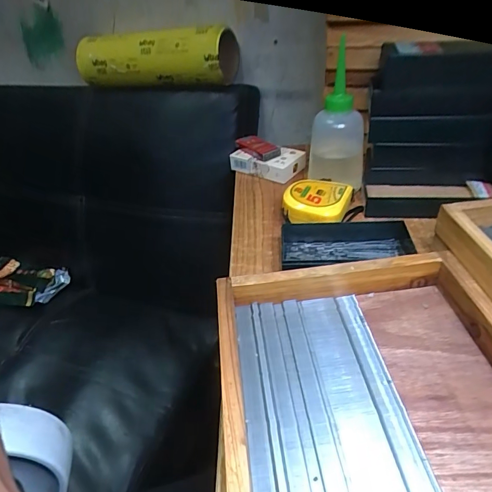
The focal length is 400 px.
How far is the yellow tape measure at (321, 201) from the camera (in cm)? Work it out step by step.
Opposite edges: (282, 201), (351, 201)
Physical size ≈ 7.5 cm
Size in pixels = 351 - 282 = 69 px
Depth = focal length · physical size / size in pixels = 400 · 7.5 / 69 = 43.5 cm
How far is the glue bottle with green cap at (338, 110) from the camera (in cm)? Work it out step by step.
Opposite edges: (344, 34), (331, 180)
Physical size ≈ 16.7 cm
Size in pixels = √((344 - 331)² + (180 - 34)²) = 147 px
Depth = focal length · physical size / size in pixels = 400 · 16.7 / 147 = 45.4 cm
